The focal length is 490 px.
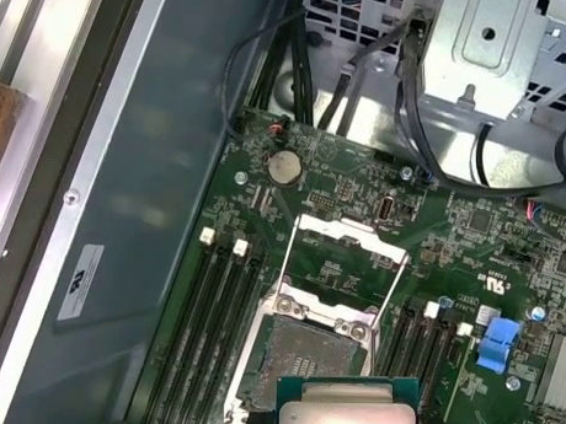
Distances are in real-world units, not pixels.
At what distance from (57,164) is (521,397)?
0.270m

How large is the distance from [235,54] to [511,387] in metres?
0.246

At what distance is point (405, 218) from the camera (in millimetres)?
292

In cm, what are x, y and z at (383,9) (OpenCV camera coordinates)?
(5.4, -11.0, 26.5)

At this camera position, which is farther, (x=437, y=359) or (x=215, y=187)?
(x=215, y=187)

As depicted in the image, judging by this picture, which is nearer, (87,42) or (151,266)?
(87,42)

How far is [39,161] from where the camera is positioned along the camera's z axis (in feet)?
0.506

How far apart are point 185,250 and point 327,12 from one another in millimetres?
164

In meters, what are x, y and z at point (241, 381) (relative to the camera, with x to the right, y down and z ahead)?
(-0.024, 0.100, 0.286)

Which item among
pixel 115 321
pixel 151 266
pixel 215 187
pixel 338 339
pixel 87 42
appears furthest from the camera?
pixel 215 187

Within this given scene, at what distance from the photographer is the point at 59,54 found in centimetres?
34.6

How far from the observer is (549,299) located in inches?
10.96

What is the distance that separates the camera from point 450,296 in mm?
284

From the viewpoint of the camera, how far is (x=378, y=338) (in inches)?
11.11

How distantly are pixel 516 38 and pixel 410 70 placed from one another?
4.9cm

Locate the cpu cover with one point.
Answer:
[352,235]

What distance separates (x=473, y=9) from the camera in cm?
22.0

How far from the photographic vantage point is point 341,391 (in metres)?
0.148
